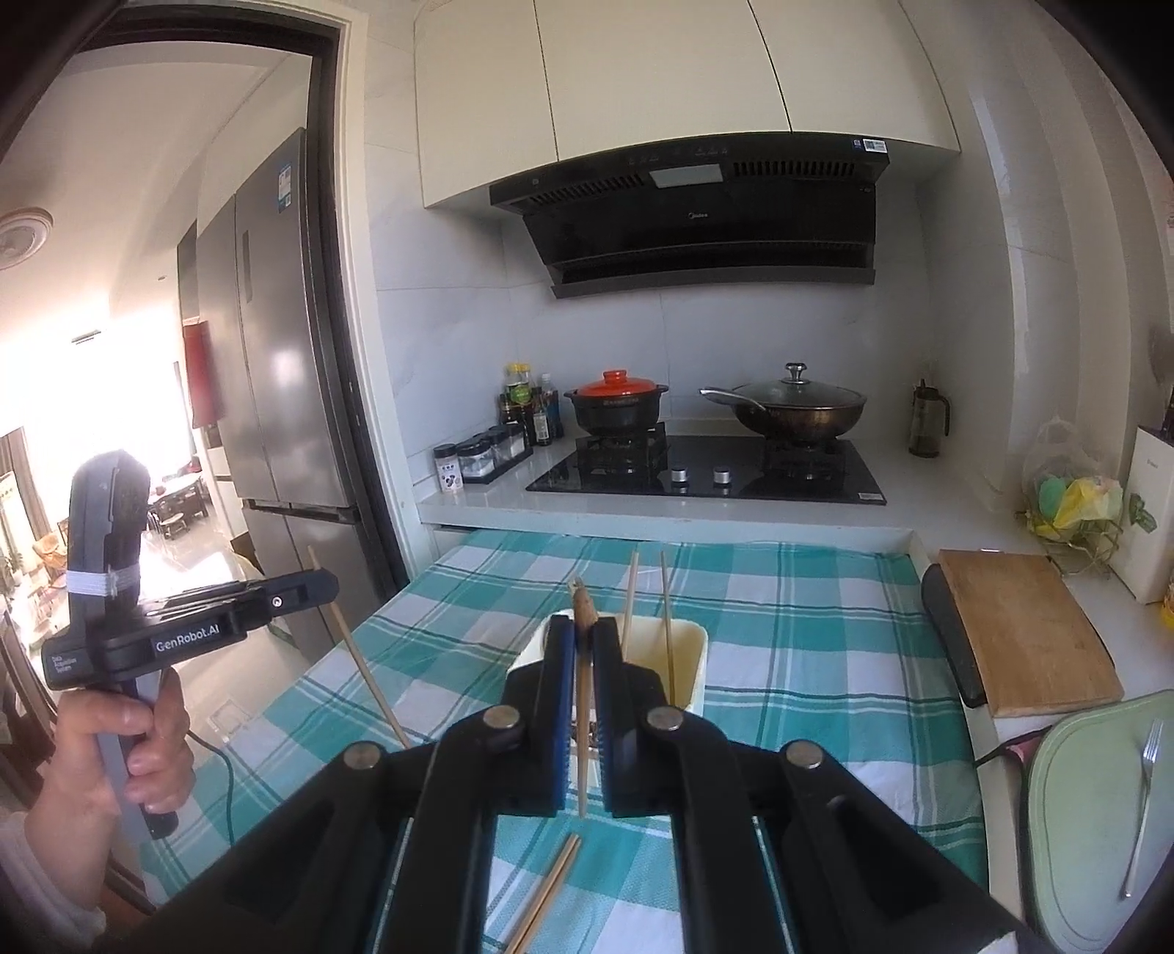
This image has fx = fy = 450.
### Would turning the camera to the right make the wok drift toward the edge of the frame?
no

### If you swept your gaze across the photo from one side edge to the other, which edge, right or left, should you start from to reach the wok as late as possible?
left

